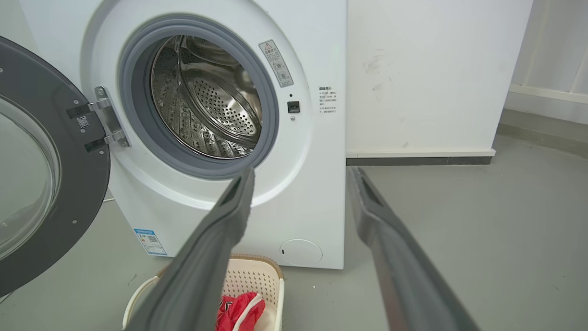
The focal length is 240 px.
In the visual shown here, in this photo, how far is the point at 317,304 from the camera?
24.08 inches

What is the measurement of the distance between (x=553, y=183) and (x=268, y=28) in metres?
1.232

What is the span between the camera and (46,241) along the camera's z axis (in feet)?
1.461

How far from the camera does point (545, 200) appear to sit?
830 millimetres

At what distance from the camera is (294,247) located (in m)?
0.633

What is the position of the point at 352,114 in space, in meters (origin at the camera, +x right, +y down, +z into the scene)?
(0.247, -0.219, 1.007)

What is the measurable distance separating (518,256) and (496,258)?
2.69 inches

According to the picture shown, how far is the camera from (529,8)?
2.412 ft

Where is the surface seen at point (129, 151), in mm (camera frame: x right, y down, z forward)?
(-398, -34, 570)

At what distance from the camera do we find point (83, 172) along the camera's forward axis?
1.571ft

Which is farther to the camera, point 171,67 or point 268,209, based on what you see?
point 171,67

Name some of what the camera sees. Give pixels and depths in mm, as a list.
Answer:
- small dark scuff (131,278): 726 mm

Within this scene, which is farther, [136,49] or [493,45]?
[493,45]

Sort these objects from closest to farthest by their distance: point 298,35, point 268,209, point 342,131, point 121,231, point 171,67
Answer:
point 298,35 < point 342,131 < point 268,209 < point 171,67 < point 121,231

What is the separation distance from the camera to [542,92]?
1273mm

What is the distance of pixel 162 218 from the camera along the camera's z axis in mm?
650

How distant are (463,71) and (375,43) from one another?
0.356 m

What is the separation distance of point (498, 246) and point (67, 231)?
1.107m
